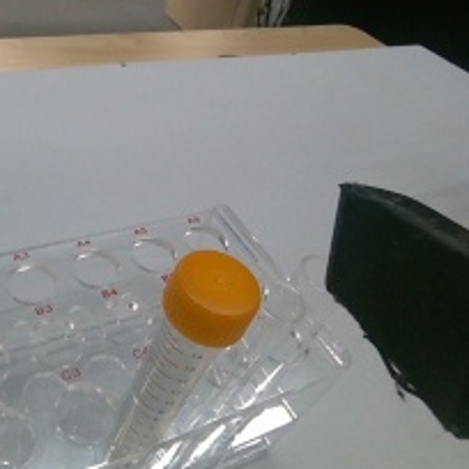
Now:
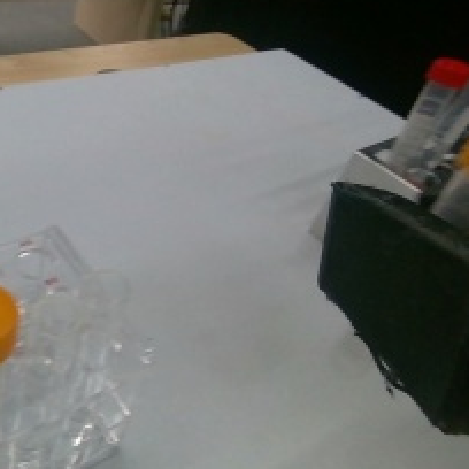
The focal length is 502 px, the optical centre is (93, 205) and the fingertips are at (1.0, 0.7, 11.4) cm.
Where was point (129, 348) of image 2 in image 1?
[321, 345]
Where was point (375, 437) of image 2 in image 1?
out of view
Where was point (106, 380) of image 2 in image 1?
[295, 377]
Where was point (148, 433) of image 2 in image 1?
[306, 441]
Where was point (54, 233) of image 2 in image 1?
[222, 212]
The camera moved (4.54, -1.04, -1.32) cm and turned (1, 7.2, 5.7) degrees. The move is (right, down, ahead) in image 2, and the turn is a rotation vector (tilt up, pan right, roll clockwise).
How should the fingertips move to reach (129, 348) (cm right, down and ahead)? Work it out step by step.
Same point in image 1: (321, 345)
Lens distortion: small
Without the rotation = (321, 345) rotated by (-1, -7.2, -5.7) degrees = (262, 328)
Parallax in x = 262 - 129 = 133 px
Pixels from centre = 262 - 93 = 169 px
Depth = (focal length * move right - pixels from centre * move ahead) / parallax = (502 * 4.54 - 169 * (-1.32)) / 133 = (2279.08 - (-223.08)) / 133 = 2502.16 / 133 = 18.8 cm
Right of the camera = (x - centre x) * depth / focal length = (129 - 93) * 18.8 / 502 = 1.3 cm
Down from the camera = (y - centre y) * depth / focal length = (348 - 205) * 18.8 / 502 = 5.4 cm
From the fingertips = (right, down, depth) - fingertips = (1.3, 5.4, 18.8) - (1.0, 0.7, 11.4) = (0.3, 4.7, 7.4) cm
If I closed now, would that point be between the fingertips? no
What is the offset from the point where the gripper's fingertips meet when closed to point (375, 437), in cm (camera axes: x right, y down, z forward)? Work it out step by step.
Same point in image 1: out of view, so can't triangulate
Depth ≈ 25.2 cm
Right of the camera ≈ 14.4 cm
Down from the camera ≈ 11.9 cm
From the fingertips = (right, down, depth) - fingertips = (14.4, 11.9, 25.2) - (1.0, 0.7, 11.4) = (13.4, 11.2, 13.8) cm
If I closed now, would that point be between the fingertips? no
